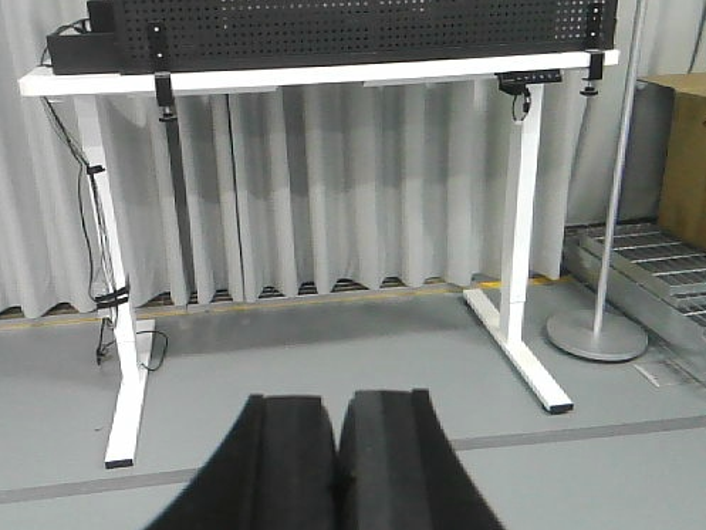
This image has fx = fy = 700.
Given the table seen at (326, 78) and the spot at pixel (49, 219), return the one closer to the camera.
It looks like the table seen at (326, 78) is nearer.

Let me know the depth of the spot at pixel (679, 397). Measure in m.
Depth: 1.766 metres.

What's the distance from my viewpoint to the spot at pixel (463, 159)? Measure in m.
Approximately 2.186 metres.

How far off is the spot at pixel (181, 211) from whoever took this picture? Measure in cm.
The depth is 209.2 centimetres.

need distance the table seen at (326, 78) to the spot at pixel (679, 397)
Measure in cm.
Around 118.2 centimetres, point to point.

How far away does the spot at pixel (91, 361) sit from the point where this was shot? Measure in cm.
Approximately 193.2 centimetres.

